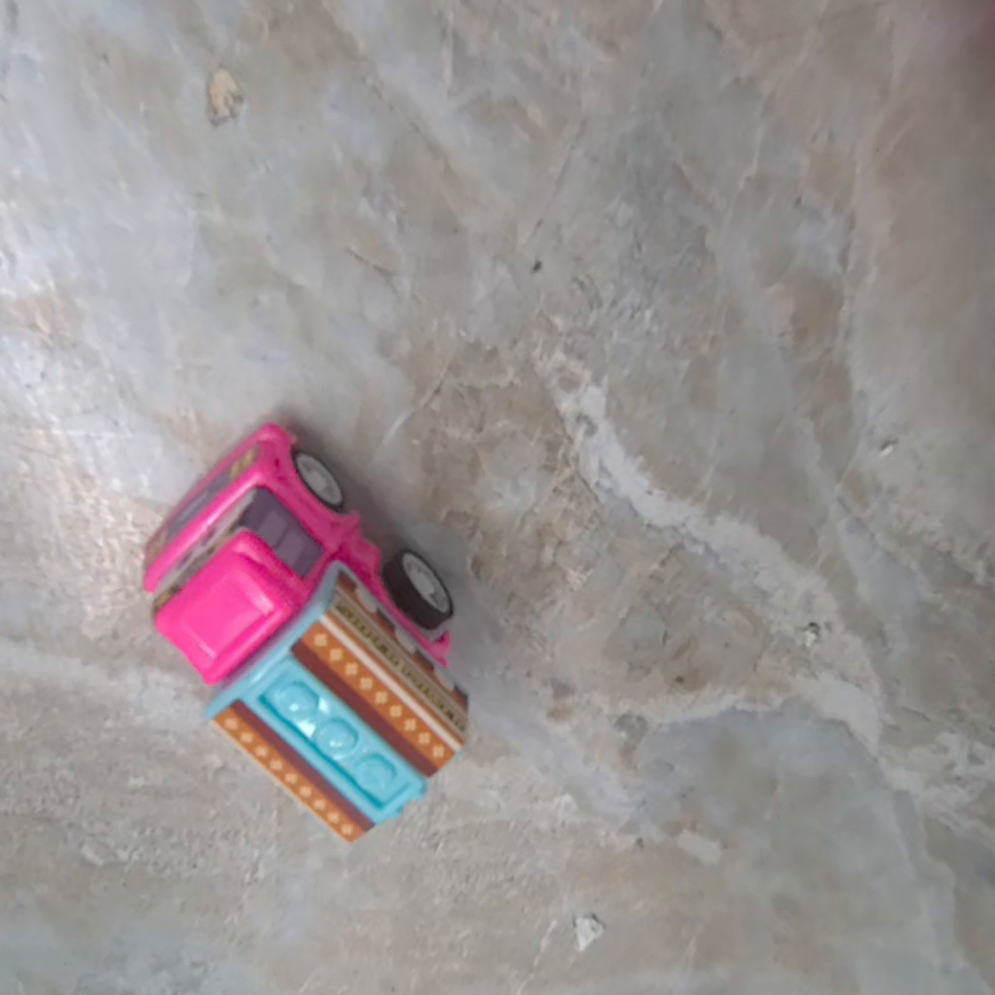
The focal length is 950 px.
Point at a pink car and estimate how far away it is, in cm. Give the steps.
Position in the image: (259, 531)
Edge pixels: (215, 686), (363, 531)
Span in the image = √((363 − 215)² + (686 − 531)²) = 214 px
Actual span ≈ 3.0 cm
Depth = focal length × actual span / span in the image = 950 × 3.0 / 214 = 13.3 cm
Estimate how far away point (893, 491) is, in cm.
16.0
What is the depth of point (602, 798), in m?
0.183
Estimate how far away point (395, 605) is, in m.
0.145
